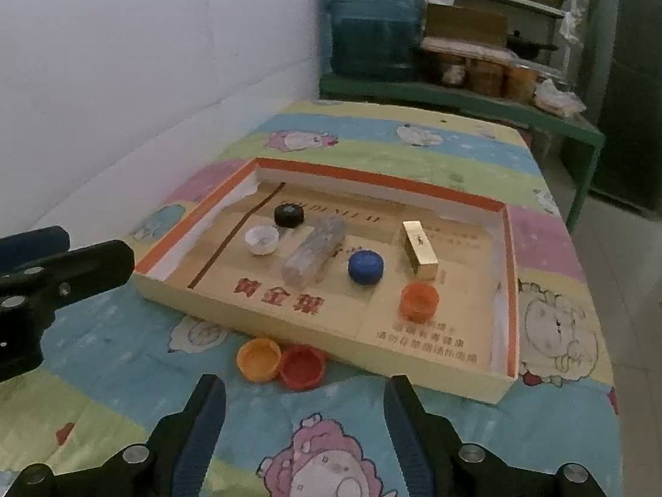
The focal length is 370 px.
Q: Where is the blue cap at x=364, y=266 relative to the cartoon-print cloth at x=507, y=427 in the image, left or right?
A: left
Q: If the robot picked up the blue cap at x=364, y=266, which horizontal direction would it need to carry it to reach the light-orange cap at x=260, y=359?
A: left
Q: Looking at the picture, is the white cap at x=262, y=239 down or up from the cartoon-print cloth at x=507, y=427? Just say which.
A: up
